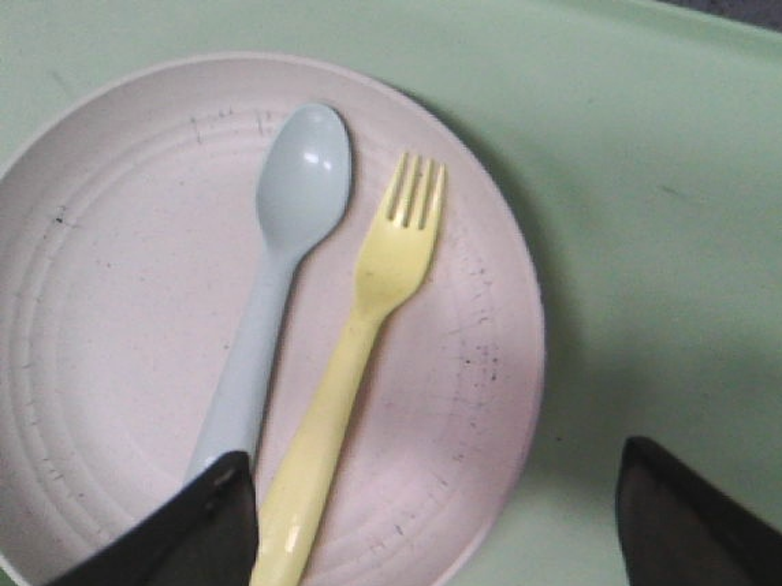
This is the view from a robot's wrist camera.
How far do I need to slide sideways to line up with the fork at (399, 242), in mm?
15 mm left, roughly.
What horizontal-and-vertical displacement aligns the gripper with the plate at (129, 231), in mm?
Shift 113 mm left and 13 mm up.
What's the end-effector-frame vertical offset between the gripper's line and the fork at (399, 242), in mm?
That's 12 mm up, gripper frame.
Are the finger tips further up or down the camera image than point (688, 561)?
In the camera image, the finger tips appear further up.
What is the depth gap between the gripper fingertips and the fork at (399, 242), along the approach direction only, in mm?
Approx. 127 mm.
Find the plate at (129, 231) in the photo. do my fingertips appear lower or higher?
The fingertips are lower in the photo.
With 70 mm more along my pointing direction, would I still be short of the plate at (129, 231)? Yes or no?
Yes.
